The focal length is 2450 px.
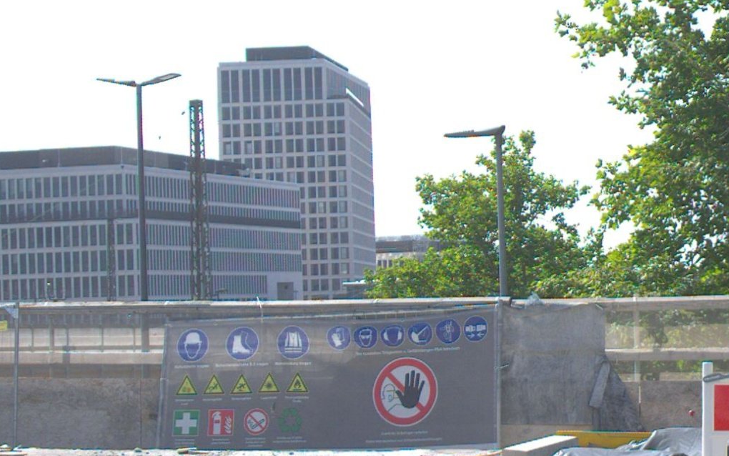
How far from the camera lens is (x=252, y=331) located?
2402 centimetres

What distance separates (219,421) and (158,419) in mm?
723

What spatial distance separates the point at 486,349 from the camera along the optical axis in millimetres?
23158

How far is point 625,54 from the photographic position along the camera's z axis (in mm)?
28107

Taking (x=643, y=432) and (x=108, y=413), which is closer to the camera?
(x=643, y=432)

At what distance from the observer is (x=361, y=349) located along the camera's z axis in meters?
23.6

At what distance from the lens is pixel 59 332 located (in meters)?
24.7

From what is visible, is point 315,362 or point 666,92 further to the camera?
point 666,92

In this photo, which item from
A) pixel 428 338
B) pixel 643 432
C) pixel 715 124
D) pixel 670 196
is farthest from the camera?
pixel 670 196

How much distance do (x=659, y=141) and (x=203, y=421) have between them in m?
6.60

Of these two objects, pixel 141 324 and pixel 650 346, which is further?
pixel 141 324

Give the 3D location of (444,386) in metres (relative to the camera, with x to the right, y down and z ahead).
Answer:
(0.77, 1.50, 23.29)

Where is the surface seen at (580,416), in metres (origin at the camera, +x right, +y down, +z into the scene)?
(2.04, 1.76, 23.01)

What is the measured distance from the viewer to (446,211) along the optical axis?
67.7m

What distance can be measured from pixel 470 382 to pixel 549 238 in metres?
43.6

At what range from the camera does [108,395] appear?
24.6 metres

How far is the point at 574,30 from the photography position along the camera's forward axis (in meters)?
28.5

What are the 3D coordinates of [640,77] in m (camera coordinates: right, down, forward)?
(3.22, -1.74, 28.44)

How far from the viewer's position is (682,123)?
25785mm

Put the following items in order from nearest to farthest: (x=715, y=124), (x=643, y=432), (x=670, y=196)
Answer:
1. (x=643, y=432)
2. (x=715, y=124)
3. (x=670, y=196)

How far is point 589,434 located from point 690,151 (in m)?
6.70

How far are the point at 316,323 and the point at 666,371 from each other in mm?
3452

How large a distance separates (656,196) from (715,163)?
3.20 meters
